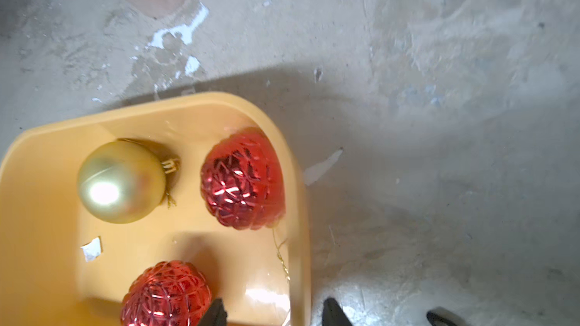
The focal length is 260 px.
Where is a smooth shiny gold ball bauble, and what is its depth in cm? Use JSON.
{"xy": [120, 175], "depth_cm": 18.0}
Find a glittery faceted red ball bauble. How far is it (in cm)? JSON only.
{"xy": [166, 303], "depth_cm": 16.8}
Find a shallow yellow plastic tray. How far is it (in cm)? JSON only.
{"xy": [53, 296], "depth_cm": 22.1}
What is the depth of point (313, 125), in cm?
17.9
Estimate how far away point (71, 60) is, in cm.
28.6
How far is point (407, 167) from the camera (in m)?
0.15
